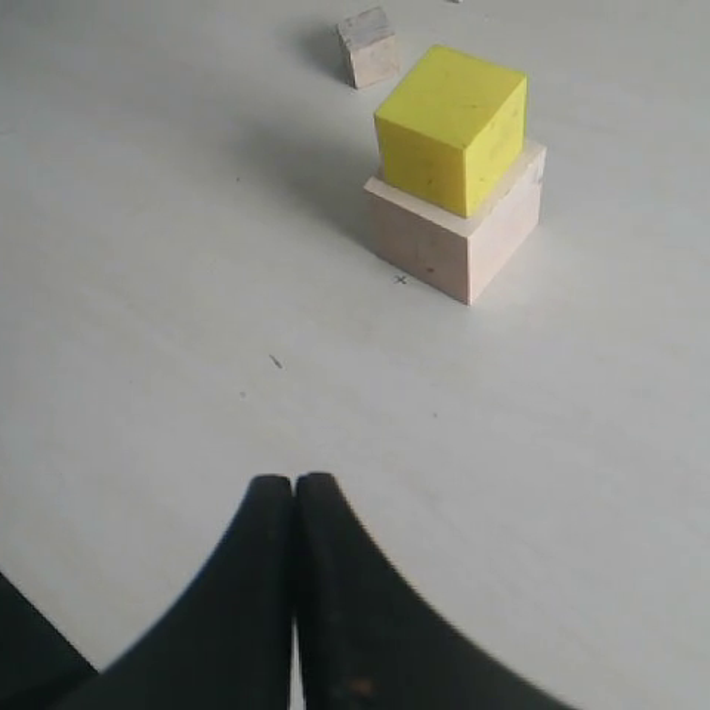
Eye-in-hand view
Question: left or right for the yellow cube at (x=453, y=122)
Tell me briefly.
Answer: Relative to the gripper, the yellow cube at (x=453, y=122) is on the right.

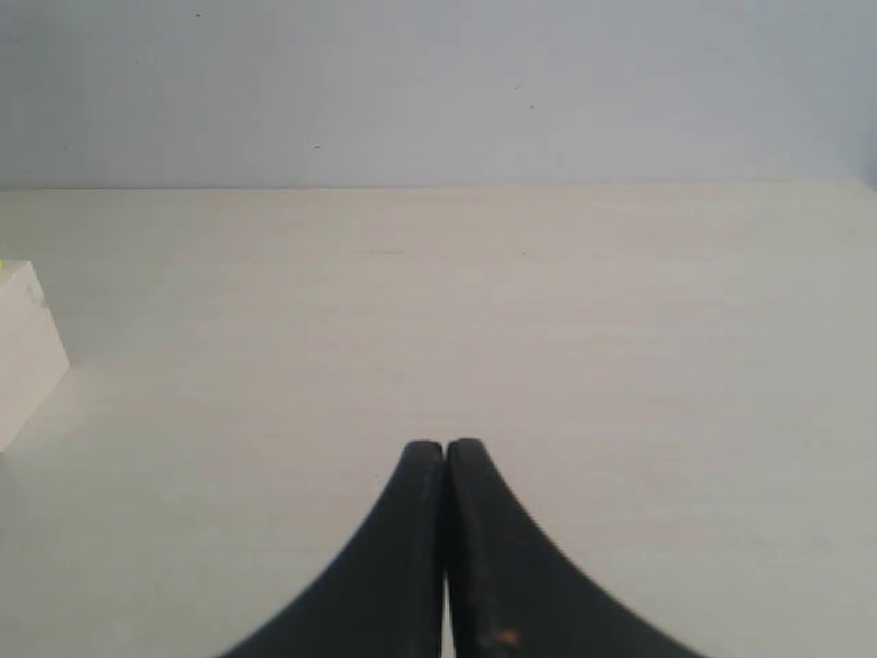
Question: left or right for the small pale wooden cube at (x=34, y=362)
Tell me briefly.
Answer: Relative to the gripper, the small pale wooden cube at (x=34, y=362) is on the left.

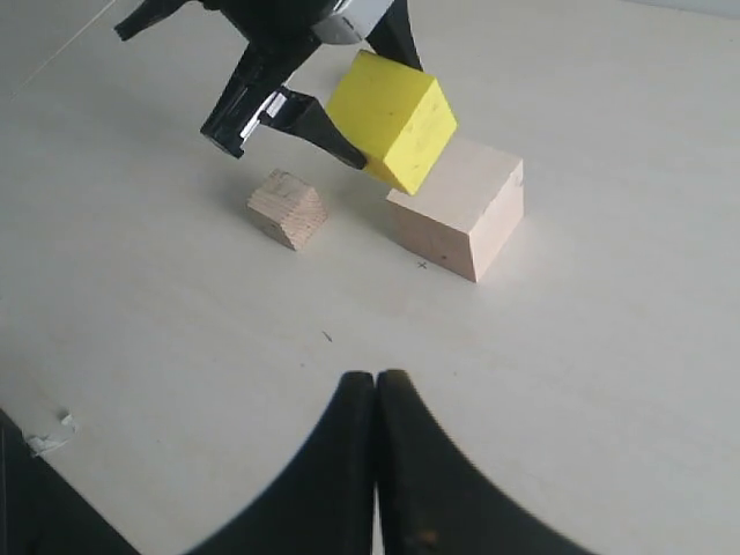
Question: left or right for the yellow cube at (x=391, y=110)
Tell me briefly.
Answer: Relative to the gripper, the yellow cube at (x=391, y=110) is on the right.

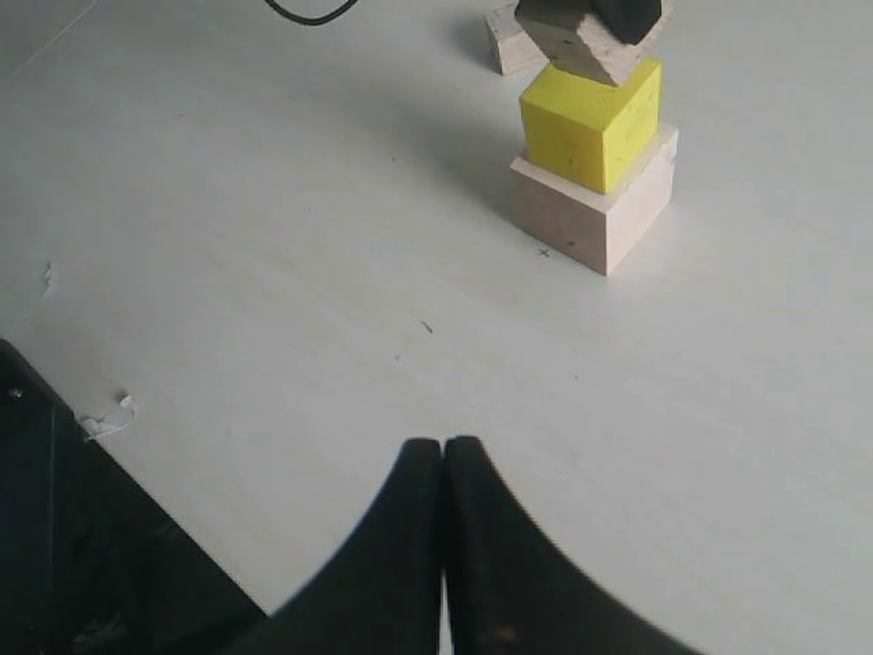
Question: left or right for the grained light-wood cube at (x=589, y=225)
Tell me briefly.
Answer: Relative to the gripper, the grained light-wood cube at (x=589, y=225) is on the right.

